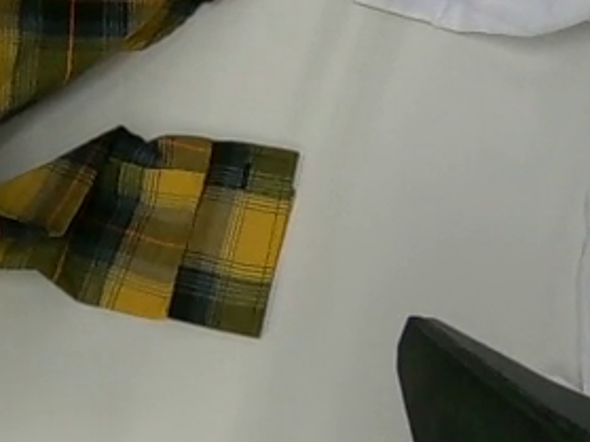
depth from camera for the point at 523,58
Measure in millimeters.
549 millimeters
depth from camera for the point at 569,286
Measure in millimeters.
488 millimeters
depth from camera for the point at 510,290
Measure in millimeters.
490 millimeters
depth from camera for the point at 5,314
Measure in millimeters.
512 millimeters
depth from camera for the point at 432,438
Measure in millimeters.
138 millimeters
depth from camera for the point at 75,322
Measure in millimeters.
506 millimeters
